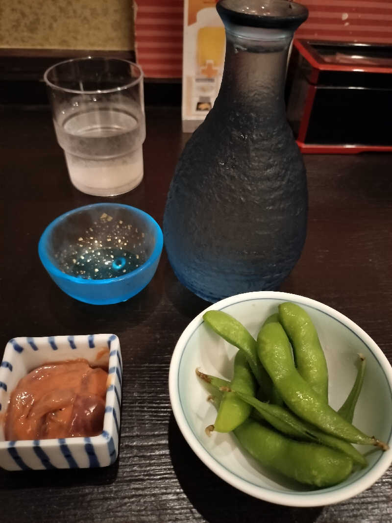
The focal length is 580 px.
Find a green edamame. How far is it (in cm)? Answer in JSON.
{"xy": [287, 421], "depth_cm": 23.3}
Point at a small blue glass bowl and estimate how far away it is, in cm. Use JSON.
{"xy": [102, 252], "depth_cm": 32.9}
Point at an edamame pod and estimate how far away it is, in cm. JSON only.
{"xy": [302, 389], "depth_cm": 23.6}
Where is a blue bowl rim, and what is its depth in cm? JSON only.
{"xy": [106, 280], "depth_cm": 28.8}
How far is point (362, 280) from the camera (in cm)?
33.7
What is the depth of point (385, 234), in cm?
37.0
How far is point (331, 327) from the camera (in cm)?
26.4
